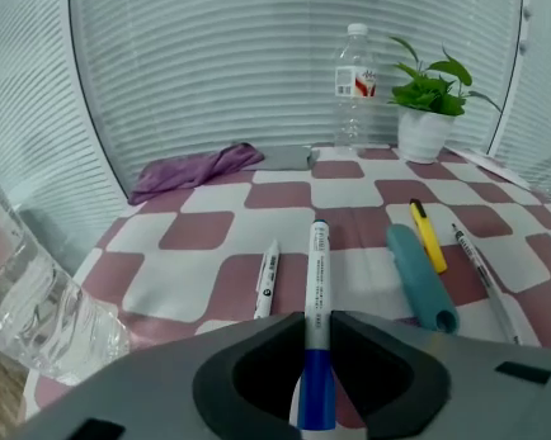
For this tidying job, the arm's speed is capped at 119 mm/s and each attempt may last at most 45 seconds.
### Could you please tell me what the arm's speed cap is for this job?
The arm's speed is capped at 119 mm/s.

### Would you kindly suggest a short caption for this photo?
Gripper holding marker above checkered tablecloth

### In terms of distance to the camera, which is greater: the table at (213,231) or the white pen at (268,280)?
The table

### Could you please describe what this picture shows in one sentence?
A gripper holds a white and blue marker over a checkered tablecloth, with pens, a teal object, a purple cloth, plastic bottles and a potted plant around it and closed blinds behind.

### quick check: the marker at (318,270) or the surface at (291,249) closer to cam?
The marker at (318,270)

